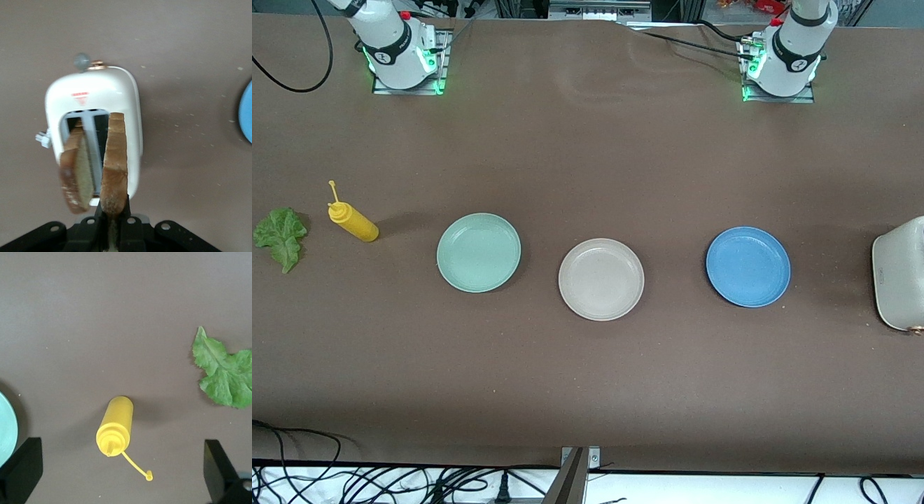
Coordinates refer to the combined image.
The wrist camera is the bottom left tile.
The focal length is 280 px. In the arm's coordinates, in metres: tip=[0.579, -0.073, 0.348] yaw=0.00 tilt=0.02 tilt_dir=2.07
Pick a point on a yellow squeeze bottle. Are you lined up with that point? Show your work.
Yellow squeeze bottle: pixel (116, 427)
Where the gripper would land: (138, 359)
Error right in the picture ≈ -0.029 m
Error up in the picture ≈ -0.076 m
Picture right, in the arm's axes = (cos(yaw), sin(yaw)) = (cos(0.00), sin(0.00)) = (1.000, 0.000)
Picture up, in the arm's axes = (-sin(yaw), cos(yaw)) = (0.000, 1.000)
Move = error right × picture right + error up × picture up = -0.029 × (1.000, 0.000) + (-0.076) × (0.000, 1.000) = (-0.029, -0.076) m
Goal = tip + move = (0.579, -0.073) + (-0.029, -0.076) = (0.550, -0.149) m
Distance to move = √((-0.029)² + (-0.076)²) = 0.081 m
Lined up (within 0.02 m)? 0.081 ≥ 0.02, so no
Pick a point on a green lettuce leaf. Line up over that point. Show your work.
Green lettuce leaf: pixel (230, 375)
Where the gripper would land: (138, 359)
Error right in the picture ≈ 0.171 m
Error up in the picture ≈ -0.031 m
Picture right, in the arm's axes = (cos(yaw), sin(yaw)) = (cos(0.00), sin(0.00)) = (1.000, 0.000)
Picture up, in the arm's axes = (-sin(yaw), cos(yaw)) = (0.000, 1.000)
Move = error right × picture right + error up × picture up = 0.171 × (1.000, 0.000) + (-0.031) × (0.000, 1.000) = (0.171, -0.031) m
Goal = tip + move = (0.579, -0.073) + (0.171, -0.031) = (0.750, -0.104) m
Distance to move = √(0.171² + (-0.031)²) = 0.174 m
Lined up before the move (within 0.02 m)? 0.174 ≥ 0.02, so no
